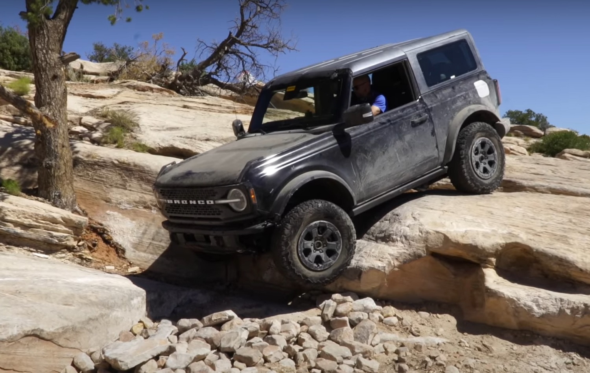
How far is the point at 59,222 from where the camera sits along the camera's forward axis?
22.1ft

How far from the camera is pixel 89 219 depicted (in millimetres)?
7500

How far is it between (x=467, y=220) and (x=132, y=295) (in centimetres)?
342

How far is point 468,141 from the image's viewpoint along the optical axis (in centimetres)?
650

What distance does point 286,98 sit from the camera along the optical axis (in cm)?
647

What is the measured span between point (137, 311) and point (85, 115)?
634cm

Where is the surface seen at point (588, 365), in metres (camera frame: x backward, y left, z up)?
(-4.55, -2.35, -1.43)

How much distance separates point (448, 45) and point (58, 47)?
5.08 m

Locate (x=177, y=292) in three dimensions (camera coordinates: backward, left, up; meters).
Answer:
(-6.01, 1.24, -1.12)

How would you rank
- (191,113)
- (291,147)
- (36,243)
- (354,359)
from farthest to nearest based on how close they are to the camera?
1. (191,113)
2. (36,243)
3. (291,147)
4. (354,359)

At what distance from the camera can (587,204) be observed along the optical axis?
641 cm

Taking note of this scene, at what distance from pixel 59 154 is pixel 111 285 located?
8.96 feet

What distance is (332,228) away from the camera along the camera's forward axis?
5301 mm

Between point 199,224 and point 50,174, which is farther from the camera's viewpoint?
point 50,174

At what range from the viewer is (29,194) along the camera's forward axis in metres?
7.80

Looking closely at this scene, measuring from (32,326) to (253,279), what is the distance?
253 cm

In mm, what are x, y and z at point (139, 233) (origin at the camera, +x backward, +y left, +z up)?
(-7305, 1997, -609)

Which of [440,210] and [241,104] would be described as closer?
[440,210]

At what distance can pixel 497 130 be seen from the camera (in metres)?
7.14

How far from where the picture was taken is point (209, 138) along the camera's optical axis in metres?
9.66

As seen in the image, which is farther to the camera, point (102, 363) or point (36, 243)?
point (36, 243)

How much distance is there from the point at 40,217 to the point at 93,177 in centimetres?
148

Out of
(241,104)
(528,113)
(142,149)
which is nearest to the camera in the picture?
(142,149)
